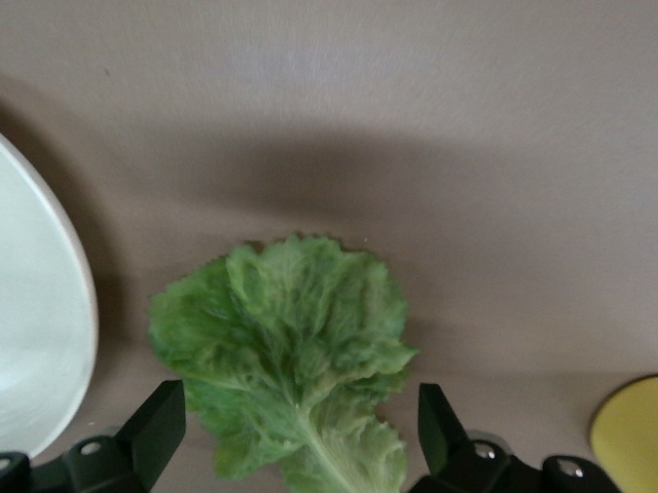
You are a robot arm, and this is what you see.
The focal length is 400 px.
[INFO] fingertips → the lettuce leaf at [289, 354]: 2 cm
